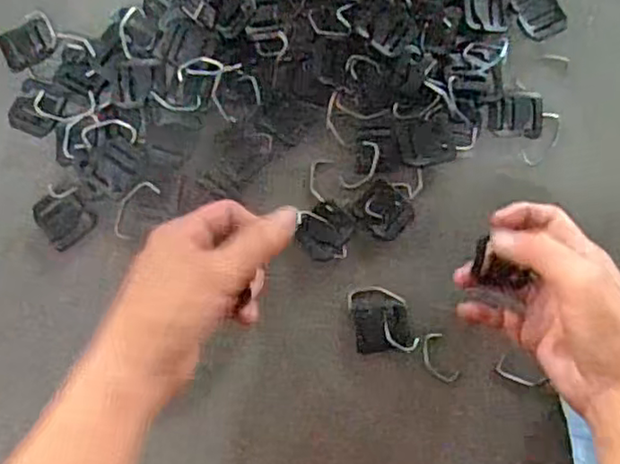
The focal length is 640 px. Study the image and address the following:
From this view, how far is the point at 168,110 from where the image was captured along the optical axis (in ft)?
1.385

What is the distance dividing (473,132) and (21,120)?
296 mm

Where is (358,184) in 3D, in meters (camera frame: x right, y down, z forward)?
(0.031, -0.030, 0.415)

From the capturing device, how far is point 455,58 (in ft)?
1.366

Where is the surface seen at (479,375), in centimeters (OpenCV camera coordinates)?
(10.7, 9.1, 40.3)

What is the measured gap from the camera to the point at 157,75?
0.423 m

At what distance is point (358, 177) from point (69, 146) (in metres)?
0.189

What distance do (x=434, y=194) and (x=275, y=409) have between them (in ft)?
0.562

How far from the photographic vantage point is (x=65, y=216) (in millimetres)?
419

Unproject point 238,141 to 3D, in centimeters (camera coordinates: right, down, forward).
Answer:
(-4.7, -5.9, 41.9)

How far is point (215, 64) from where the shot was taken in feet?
1.366

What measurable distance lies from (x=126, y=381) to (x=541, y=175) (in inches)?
11.28

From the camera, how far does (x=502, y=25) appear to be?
422 millimetres

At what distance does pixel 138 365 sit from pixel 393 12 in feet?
0.884

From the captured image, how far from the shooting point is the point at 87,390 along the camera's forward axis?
279 millimetres

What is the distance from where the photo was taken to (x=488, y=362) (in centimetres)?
40.2

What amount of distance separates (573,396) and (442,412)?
10.0 centimetres

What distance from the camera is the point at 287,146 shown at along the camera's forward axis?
420 mm
